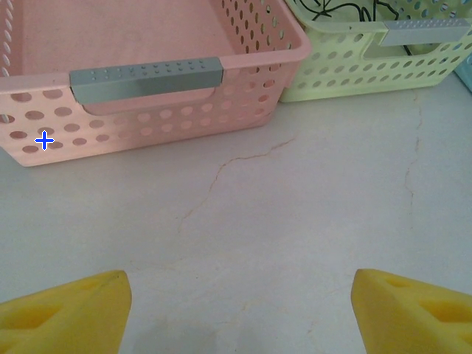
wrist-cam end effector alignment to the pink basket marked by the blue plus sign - 4.8 inches left, 0.6 inches up.
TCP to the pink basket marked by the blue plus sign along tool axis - 4.1 inches.
